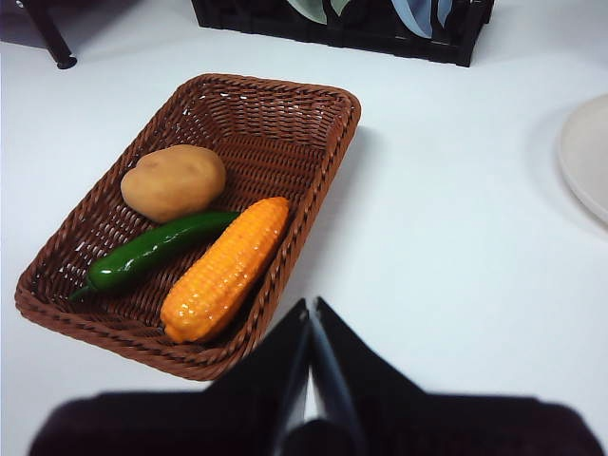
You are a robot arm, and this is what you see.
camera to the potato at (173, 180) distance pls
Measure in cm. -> 35.8
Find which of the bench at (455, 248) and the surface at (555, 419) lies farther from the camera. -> bench at (455, 248)
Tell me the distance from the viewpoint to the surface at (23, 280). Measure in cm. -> 31.2
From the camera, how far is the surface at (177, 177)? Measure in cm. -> 36.0
